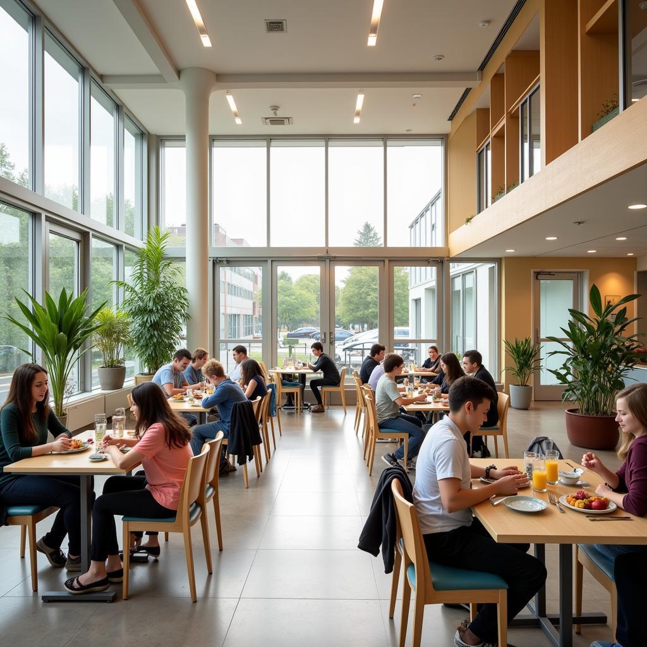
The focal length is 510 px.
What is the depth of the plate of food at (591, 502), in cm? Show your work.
Endpoints: (561, 496), (615, 510)
Real size ≈ 25.5 cm
Size in the image = √((615 − 561)² + (510 − 496)²) = 56 px
Depth = focal length × real size ÷ size in the image = 510 × 25.5 ÷ 56 = 232.2 cm
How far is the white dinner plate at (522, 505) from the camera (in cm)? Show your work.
Endpoints: (503, 502), (546, 507)
Real size ≈ 20.5 cm
Size in the image = √((546 − 503)² + (507 − 502)²) = 43 px
Depth = focal length × real size ÷ size in the image = 510 × 20.5 ÷ 43 = 243.1 cm
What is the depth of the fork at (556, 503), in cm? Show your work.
Endpoints: (548, 490), (562, 513)
Real size ≈ 12.7 cm
Size in the image = √((562 − 548)² + (513 − 490)²) = 27 px
Depth = focal length × real size ÷ size in the image = 510 × 12.7 ÷ 27 = 239.9 cm
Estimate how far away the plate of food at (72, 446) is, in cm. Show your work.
Endpoints: (55, 451), (90, 447)
Real size ≈ 23.0 cm
Size in the image = √((90 − 55)² + (451 − 447)²) = 35 px
Depth = focal length × real size ÷ size in the image = 510 × 23.0 ÷ 35 = 335.1 cm
